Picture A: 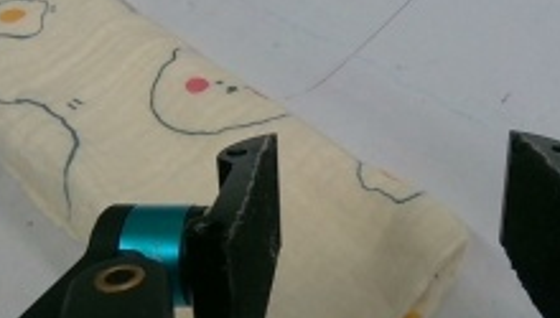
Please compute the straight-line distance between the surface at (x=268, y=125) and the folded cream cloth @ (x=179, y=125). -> 2.9 centimetres
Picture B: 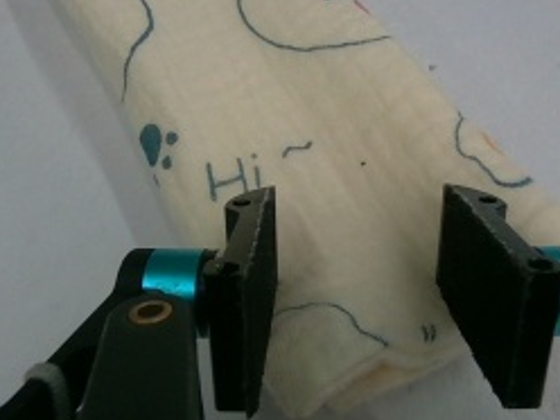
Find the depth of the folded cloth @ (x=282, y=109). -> 12.6 centimetres
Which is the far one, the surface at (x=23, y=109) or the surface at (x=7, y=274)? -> The surface at (x=23, y=109)
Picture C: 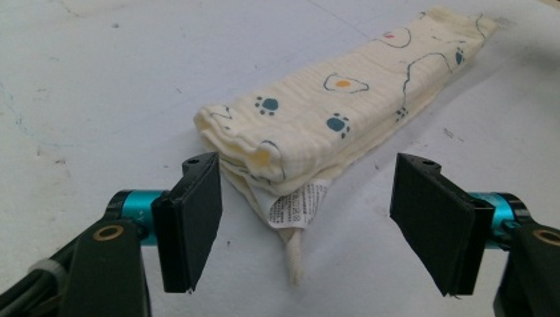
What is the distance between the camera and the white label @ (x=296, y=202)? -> 15.1 centimetres
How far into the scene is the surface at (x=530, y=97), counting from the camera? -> 26.5 centimetres
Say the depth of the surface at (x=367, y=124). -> 17.5 centimetres
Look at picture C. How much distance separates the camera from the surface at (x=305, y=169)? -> 14.3 centimetres
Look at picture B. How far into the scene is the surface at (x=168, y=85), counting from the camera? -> 13.3 centimetres
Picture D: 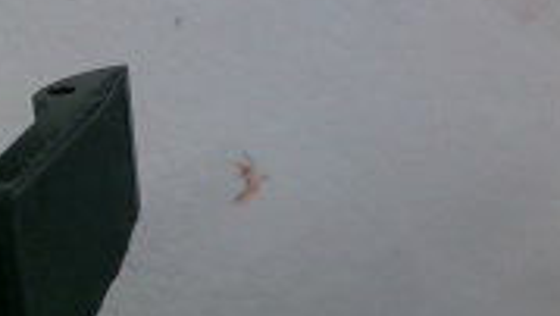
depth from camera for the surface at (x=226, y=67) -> 18.0 centimetres
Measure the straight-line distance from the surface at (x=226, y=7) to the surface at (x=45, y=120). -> 11.1 centimetres
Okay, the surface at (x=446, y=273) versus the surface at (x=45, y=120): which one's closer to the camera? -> The surface at (x=45, y=120)
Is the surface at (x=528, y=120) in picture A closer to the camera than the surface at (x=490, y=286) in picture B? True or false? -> False
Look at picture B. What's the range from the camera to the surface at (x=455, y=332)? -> 9.0 centimetres
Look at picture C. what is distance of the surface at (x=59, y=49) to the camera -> 21.8 centimetres
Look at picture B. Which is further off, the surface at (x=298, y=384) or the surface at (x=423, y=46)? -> The surface at (x=423, y=46)
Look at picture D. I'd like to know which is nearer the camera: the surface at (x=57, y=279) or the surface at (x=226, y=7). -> The surface at (x=57, y=279)
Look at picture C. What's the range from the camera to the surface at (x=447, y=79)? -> 24.6 centimetres
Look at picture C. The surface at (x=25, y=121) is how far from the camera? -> 17.4 centimetres
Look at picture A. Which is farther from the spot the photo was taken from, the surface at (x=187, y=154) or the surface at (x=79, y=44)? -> The surface at (x=79, y=44)
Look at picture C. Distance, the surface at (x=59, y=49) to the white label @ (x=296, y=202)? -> 21.7 centimetres
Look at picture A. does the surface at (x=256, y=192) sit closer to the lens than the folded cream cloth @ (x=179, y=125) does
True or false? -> True
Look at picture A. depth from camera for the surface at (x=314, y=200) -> 14.7 centimetres
